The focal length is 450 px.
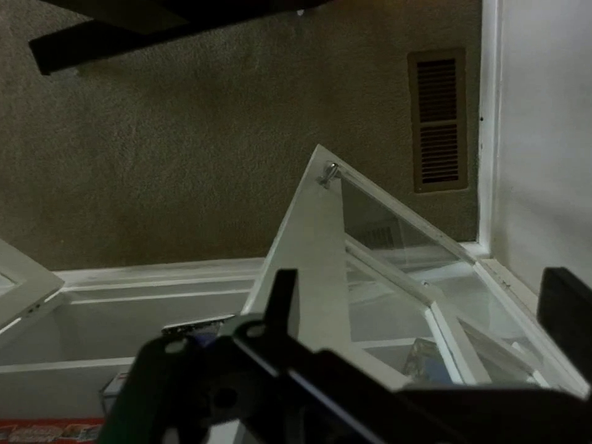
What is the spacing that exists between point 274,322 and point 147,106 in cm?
112.6

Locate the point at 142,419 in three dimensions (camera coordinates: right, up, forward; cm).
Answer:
(-2.8, -3.7, 8.7)

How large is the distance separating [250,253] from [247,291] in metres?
0.126

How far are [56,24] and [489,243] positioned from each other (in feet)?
3.831

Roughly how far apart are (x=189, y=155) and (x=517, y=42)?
79.8 centimetres

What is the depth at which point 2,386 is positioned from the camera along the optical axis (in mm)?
879

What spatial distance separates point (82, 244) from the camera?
1.252m

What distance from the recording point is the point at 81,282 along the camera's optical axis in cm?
120.7

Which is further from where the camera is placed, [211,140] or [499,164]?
[211,140]

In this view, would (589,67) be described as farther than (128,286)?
No

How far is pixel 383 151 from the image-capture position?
1125 millimetres

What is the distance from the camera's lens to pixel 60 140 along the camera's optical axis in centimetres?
118.5

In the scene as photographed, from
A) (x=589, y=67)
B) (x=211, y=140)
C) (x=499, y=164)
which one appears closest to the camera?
(x=589, y=67)

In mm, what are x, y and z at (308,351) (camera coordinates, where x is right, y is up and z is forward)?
(3, -29, 101)

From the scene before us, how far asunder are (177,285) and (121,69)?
0.536 meters

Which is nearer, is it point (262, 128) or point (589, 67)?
point (589, 67)

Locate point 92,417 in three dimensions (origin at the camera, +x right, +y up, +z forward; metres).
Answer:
(-0.377, -0.366, 0.882)

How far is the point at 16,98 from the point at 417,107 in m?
0.974

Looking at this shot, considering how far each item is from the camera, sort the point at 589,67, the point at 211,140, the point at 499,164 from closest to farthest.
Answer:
the point at 589,67 < the point at 499,164 < the point at 211,140

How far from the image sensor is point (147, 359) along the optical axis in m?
0.106

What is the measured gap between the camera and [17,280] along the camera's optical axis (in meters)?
1.085

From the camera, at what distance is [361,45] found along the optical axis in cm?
106.7

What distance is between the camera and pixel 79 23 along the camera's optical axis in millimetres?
1000
